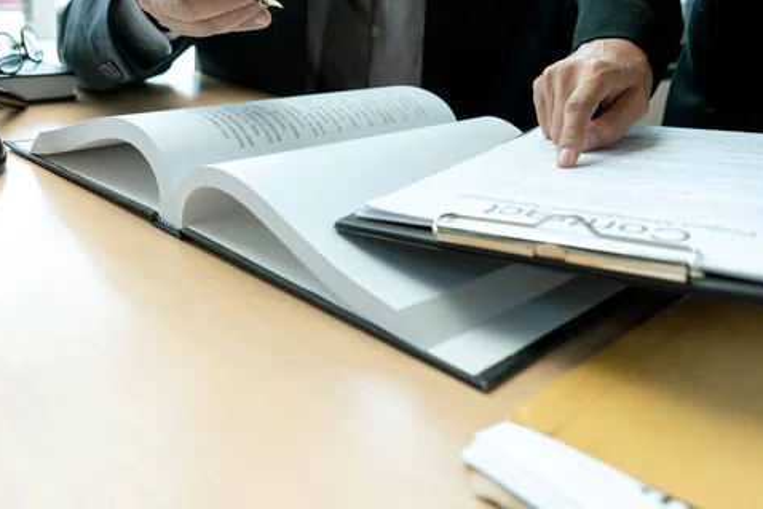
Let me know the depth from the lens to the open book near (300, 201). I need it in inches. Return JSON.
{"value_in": 29.2}
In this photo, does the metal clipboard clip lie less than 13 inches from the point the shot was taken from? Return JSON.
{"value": false}
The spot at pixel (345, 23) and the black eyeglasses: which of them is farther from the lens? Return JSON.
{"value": "spot at pixel (345, 23)"}
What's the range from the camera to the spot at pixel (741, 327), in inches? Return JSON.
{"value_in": 27.1}
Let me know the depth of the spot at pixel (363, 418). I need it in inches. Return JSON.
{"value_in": 24.3}
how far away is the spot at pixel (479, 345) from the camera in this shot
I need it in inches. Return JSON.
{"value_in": 26.3}
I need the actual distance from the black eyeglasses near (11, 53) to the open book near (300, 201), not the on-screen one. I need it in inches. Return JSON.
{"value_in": 24.4}
